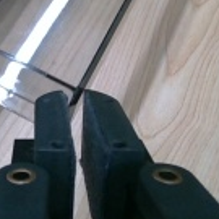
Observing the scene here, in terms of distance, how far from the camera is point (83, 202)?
0.181 m

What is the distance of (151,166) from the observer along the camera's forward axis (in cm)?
7.8

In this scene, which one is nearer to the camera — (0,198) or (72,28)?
(0,198)

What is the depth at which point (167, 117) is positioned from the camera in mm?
206

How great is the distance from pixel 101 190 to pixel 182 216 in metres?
0.023

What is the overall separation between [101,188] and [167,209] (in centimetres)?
2.0

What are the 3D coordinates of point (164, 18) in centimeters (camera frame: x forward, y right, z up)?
(23.4, 3.4, 5.8)

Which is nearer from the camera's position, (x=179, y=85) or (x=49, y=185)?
(x=49, y=185)

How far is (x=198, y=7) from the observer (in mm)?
241

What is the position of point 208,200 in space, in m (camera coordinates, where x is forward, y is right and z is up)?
(0.069, 0.017, -0.016)

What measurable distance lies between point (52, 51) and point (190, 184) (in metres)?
0.158

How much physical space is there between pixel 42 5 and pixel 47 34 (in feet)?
0.078

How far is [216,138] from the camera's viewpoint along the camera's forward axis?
20.5 centimetres

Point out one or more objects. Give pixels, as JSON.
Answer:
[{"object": "clear panel", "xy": [51, 28]}]

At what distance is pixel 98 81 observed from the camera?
0.210 metres

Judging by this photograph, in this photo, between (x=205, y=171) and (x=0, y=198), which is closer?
(x=0, y=198)

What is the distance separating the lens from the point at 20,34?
0.216m

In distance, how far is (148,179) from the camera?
0.241 ft
